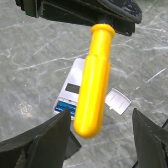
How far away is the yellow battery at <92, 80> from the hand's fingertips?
4.3 cm
